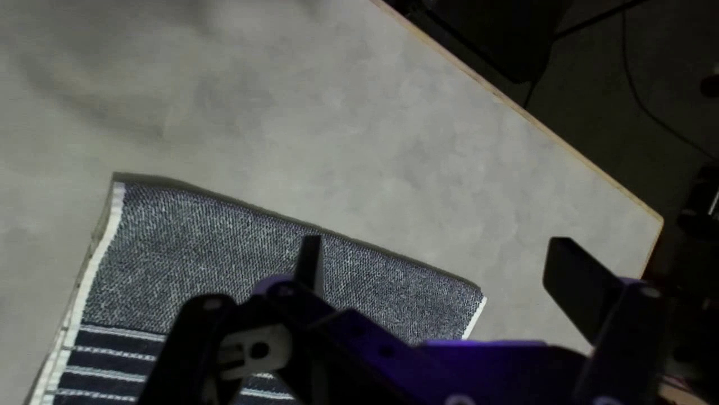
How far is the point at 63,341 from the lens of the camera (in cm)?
35.9

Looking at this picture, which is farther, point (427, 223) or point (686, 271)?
point (686, 271)

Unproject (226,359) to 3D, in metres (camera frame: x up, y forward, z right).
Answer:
(-0.040, 0.107, -0.035)

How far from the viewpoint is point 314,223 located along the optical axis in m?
0.441

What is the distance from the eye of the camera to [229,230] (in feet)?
1.309

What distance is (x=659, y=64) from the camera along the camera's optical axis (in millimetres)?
1850

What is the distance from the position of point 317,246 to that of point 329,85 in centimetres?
31.0

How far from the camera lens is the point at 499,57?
21.30 inches

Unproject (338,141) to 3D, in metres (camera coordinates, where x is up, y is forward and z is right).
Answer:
(0.067, 0.437, -0.022)

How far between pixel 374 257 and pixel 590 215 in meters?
0.353

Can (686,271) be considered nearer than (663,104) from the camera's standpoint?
No

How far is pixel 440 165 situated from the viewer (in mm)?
489

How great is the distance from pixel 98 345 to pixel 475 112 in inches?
18.12

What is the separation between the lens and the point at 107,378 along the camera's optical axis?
37.4 cm

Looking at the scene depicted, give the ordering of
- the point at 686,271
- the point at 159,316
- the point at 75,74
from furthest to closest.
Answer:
the point at 686,271 > the point at 159,316 > the point at 75,74

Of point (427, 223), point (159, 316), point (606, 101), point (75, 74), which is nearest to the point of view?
point (75, 74)

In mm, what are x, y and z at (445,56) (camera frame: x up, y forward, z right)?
(170, 473, 98)

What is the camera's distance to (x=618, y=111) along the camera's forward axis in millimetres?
1790

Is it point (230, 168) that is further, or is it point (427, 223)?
point (427, 223)

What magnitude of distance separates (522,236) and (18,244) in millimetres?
544

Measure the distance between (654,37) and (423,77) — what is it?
191.2 cm

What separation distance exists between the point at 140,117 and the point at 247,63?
108 mm

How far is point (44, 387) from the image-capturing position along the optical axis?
35.7cm
